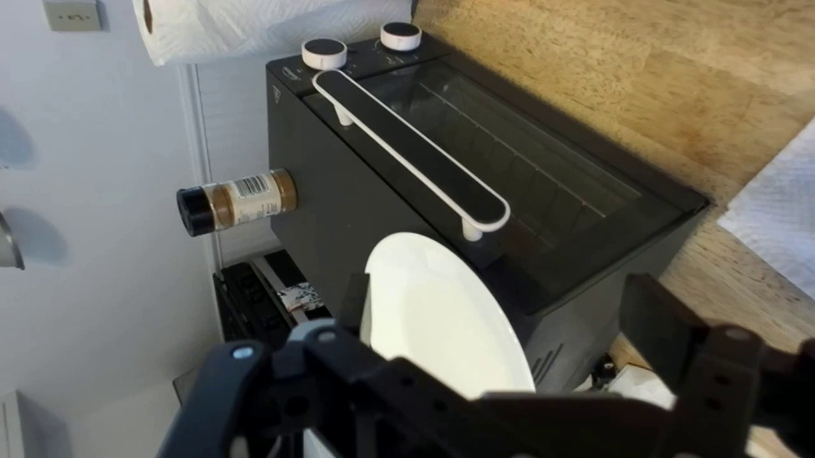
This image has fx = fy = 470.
With y pointing up, when moving the mouse from the toaster oven at (x=337, y=196) to the small triangular sign at (x=276, y=93), is the vertical offset negative or positive?
Answer:
positive
Is a leftward move in the image the correct choice for getting from the spice jar at (x=238, y=202) to the control panel at (x=365, y=65)?
Answer:
no
Assuming grippers parked at each side edge of the image and the closer one picks things up, will the right gripper pick up the spice jar at (x=238, y=202)?
Answer:
no
Using top-left origin pixel coordinates, which of the toaster oven at (x=337, y=196) or the small triangular sign at (x=276, y=93) has the minimum vertical coordinate?
Answer:
the small triangular sign
In pixel coordinates where y counts downward from the top row, which of the spice jar at (x=238, y=202) or the control panel at (x=365, y=65) has the smaller y value?
Answer:
the control panel
Pushed sideways the short way to the frame's border, which border does the small triangular sign at (x=276, y=93) hit, left or right?
Answer:
left
